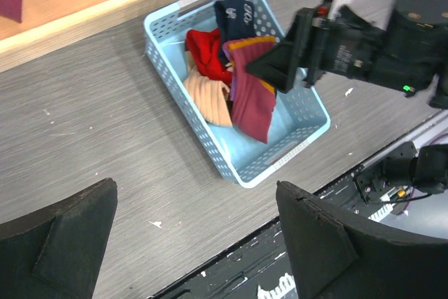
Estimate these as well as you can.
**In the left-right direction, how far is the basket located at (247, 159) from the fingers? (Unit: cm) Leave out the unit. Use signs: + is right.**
9.0

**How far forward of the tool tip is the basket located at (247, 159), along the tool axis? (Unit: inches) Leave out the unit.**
8.9

